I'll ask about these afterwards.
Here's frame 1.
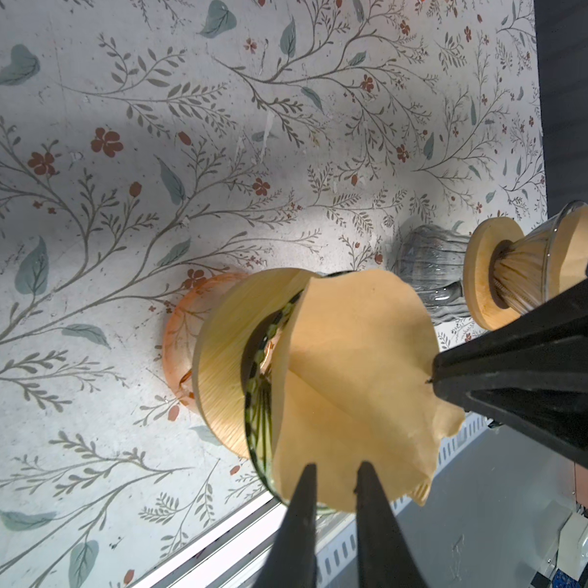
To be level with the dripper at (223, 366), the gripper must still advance 68 mm.
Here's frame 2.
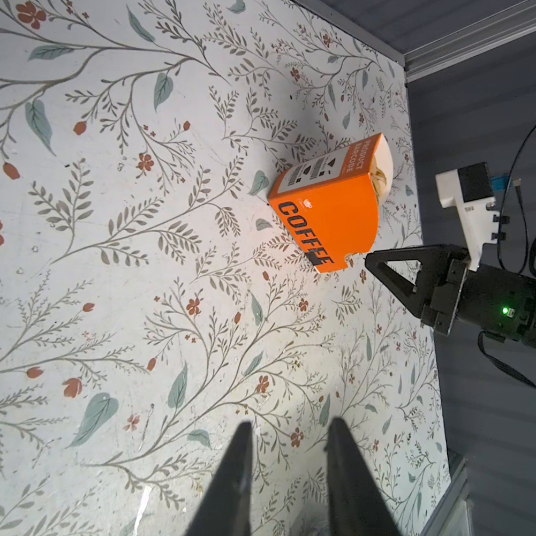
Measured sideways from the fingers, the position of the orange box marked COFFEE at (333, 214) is 45 mm to the right.
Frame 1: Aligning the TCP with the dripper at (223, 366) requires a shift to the left.
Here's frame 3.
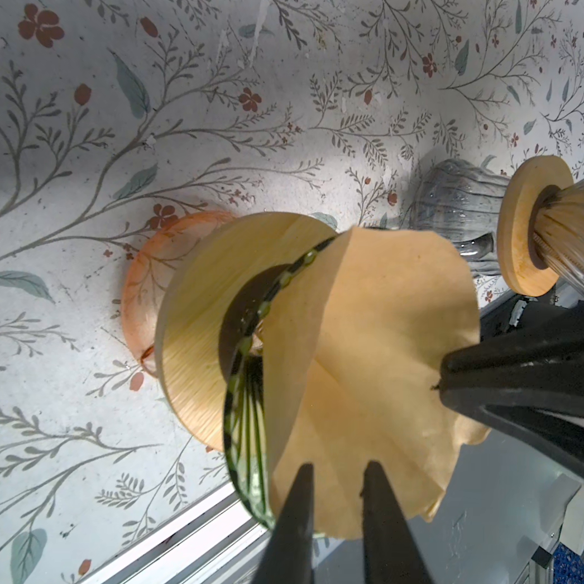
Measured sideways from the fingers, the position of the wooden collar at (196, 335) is 51 mm to the left.
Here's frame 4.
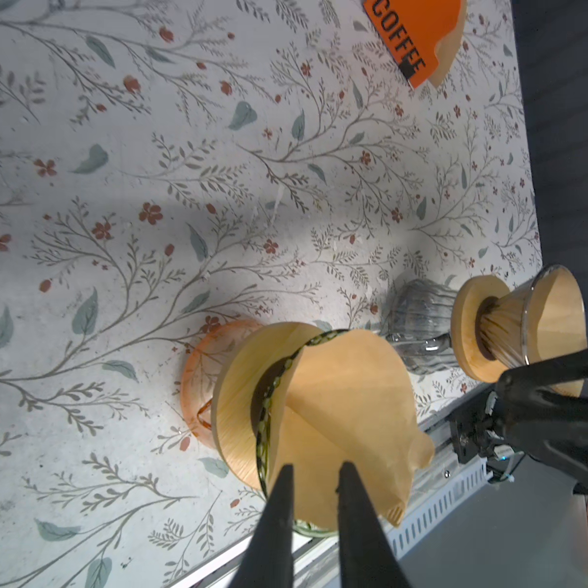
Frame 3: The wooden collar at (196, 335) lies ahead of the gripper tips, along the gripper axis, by 54 mm.
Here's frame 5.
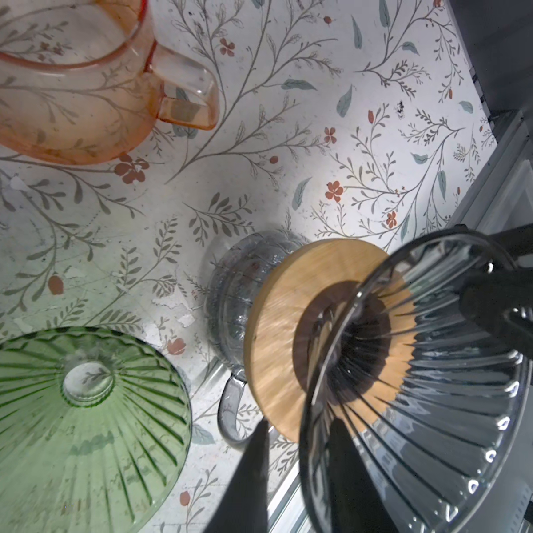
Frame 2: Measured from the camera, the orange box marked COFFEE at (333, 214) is 342 mm away.
